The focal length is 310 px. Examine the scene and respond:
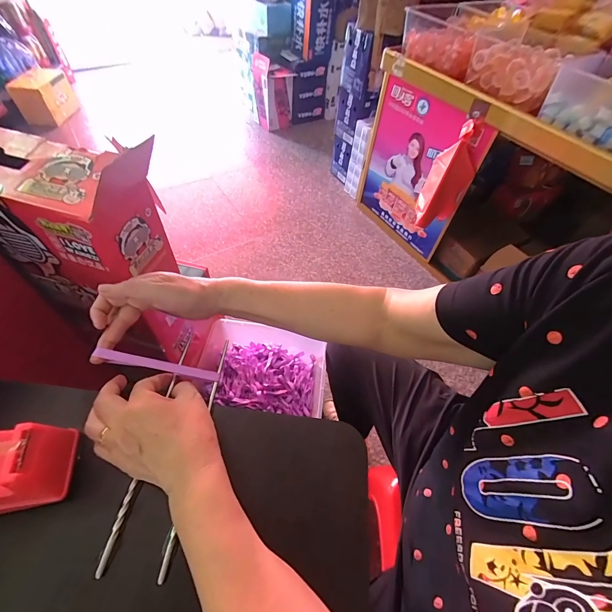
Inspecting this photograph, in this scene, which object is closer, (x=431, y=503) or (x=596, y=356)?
(x=596, y=356)

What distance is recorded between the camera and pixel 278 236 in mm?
1707

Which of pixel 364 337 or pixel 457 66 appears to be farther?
pixel 457 66

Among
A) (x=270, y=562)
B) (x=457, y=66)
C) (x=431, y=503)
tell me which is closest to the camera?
(x=270, y=562)

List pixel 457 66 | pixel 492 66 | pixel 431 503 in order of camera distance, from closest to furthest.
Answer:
pixel 431 503 < pixel 492 66 < pixel 457 66

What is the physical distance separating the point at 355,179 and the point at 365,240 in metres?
0.457

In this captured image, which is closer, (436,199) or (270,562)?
(270,562)

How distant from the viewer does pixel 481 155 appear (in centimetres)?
116.9

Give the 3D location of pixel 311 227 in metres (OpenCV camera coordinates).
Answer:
(0.030, -0.457, 1.793)

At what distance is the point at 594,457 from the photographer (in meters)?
0.192

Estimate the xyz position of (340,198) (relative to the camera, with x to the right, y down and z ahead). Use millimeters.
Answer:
(226, -712, 2058)

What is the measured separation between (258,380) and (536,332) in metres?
0.622

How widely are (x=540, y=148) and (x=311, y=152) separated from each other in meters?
1.638

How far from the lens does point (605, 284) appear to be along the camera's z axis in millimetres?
191

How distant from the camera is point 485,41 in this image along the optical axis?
43.86 inches

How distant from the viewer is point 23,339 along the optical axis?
455 mm

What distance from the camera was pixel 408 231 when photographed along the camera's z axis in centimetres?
165.4

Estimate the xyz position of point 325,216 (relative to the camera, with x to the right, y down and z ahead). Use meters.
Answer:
(0.117, -0.549, 1.891)

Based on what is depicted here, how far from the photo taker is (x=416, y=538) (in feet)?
1.183

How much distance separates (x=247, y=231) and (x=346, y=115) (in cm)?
92.3

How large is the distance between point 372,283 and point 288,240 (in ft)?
1.685

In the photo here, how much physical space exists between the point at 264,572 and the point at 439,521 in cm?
22.2

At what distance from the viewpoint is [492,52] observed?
3.619 ft
